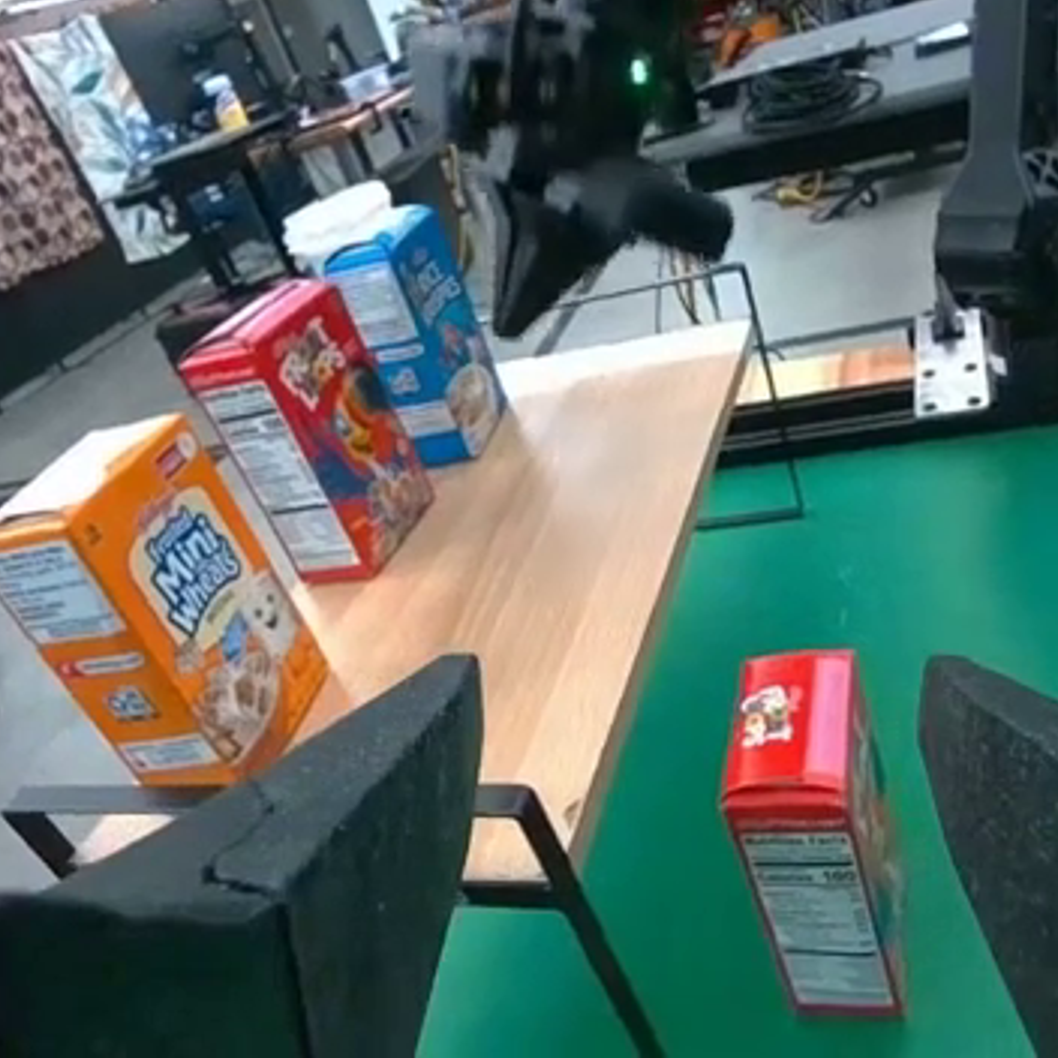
Please, the length of the red box at column 284, row 380? Use millimeters. Digits only.
129

Could you estimate how far the orange box at column 121, row 563 is from the camera? Use millimeters. Digits only.
305

How wide does the hand have to open to take the red box at column 284, row 380? Use millimeters. Digits only.
78

how far away is the red box at column 284, row 380 from the camera in this shot
Use millimeters. Digits only.
413

For this image, determine the depth of the blue box at column 398, row 278. Use millimeters. Digits only.
487

